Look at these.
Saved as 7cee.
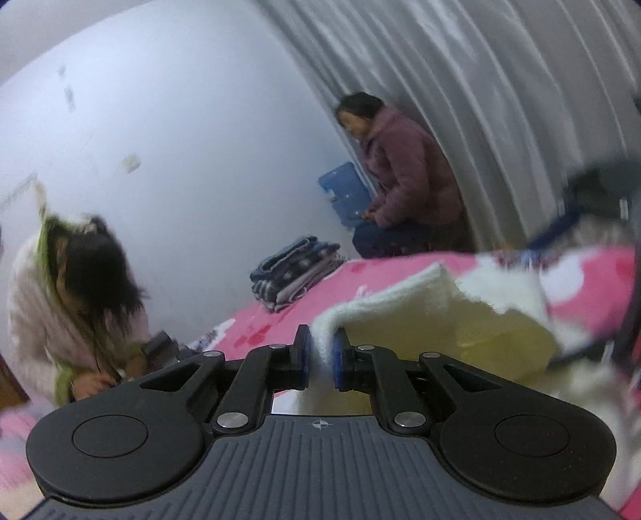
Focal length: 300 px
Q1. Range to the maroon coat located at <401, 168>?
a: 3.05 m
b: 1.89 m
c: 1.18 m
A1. c

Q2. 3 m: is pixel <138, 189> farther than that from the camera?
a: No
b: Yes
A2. a

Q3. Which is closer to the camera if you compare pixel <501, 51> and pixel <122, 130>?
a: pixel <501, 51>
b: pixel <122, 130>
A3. a

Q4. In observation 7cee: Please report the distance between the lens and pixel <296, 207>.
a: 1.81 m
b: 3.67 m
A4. a

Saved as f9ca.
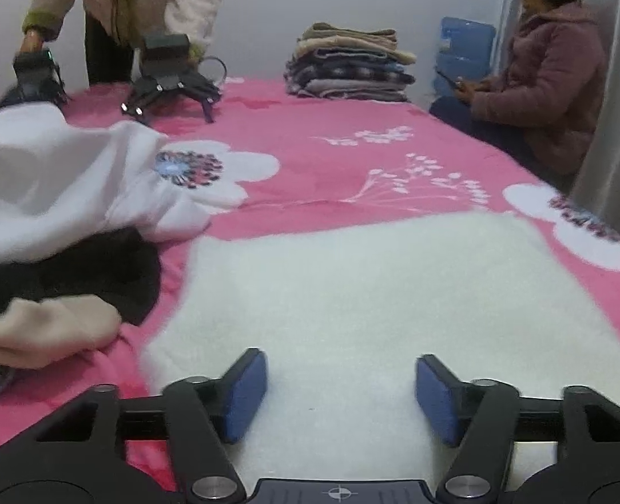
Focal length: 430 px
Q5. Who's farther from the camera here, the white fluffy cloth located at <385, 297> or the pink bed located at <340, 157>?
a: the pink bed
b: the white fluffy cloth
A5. a

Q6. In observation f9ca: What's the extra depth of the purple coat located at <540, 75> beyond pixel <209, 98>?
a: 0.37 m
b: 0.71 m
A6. a

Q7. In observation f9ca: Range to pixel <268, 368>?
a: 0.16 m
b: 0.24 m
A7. a

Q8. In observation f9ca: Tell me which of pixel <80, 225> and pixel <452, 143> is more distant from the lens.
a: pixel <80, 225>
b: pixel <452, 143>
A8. b

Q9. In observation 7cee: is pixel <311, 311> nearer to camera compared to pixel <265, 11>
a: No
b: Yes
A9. b

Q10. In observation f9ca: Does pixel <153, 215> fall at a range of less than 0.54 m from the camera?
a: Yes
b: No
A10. a

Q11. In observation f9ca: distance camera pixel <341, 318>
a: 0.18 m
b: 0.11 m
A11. a

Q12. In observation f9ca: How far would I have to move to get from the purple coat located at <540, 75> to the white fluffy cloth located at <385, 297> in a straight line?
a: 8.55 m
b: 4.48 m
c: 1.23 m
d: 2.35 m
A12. c

